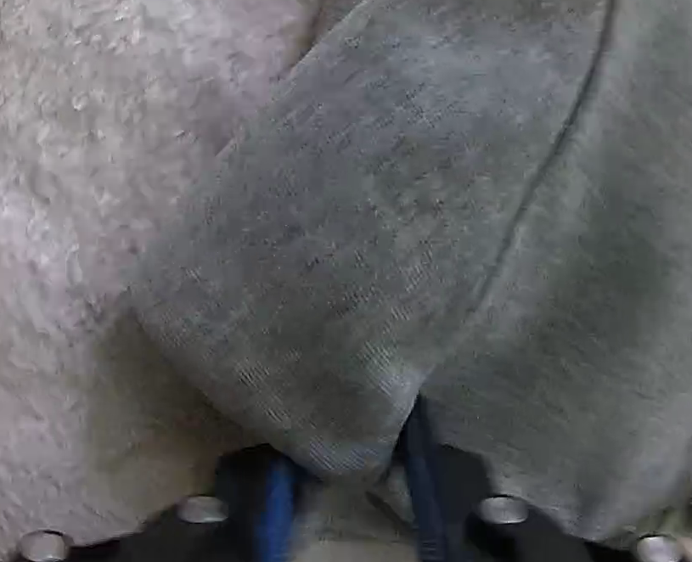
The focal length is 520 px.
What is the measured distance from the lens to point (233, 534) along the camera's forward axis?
0.252 feet

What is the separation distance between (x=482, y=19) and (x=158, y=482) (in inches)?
4.73

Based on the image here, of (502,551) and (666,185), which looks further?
(666,185)

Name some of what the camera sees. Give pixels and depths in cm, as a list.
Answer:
- grey garment (436,143): 9.7 cm

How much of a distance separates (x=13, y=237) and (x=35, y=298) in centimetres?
1.2

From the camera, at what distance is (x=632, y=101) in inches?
4.59

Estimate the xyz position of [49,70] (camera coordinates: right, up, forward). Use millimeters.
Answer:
(-54, 38, 78)

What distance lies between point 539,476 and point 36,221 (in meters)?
0.138

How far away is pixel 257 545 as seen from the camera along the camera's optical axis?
0.245ft

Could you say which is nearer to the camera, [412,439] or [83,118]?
[83,118]

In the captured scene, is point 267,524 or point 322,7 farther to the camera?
point 322,7

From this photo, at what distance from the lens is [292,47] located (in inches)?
3.91

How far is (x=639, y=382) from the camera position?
133mm

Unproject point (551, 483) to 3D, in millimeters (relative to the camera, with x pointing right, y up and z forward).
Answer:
(59, -59, 135)

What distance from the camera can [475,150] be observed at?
0.099 m

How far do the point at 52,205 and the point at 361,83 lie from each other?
6.1cm

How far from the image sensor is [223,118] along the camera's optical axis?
95 mm

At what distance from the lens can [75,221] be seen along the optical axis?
8.5 cm
